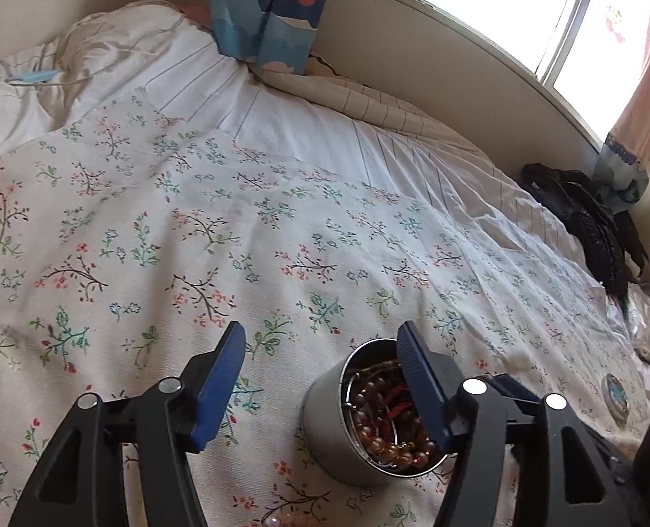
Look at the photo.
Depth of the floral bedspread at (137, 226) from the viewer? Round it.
approx. 0.22m

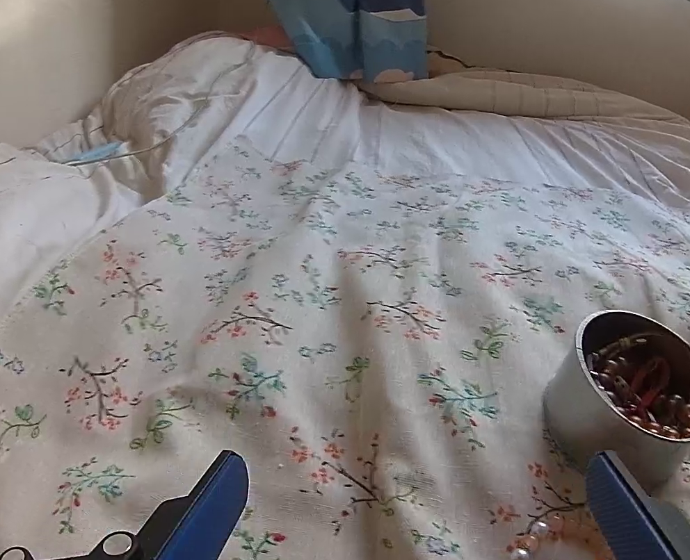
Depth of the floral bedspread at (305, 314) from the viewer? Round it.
approx. 0.30m

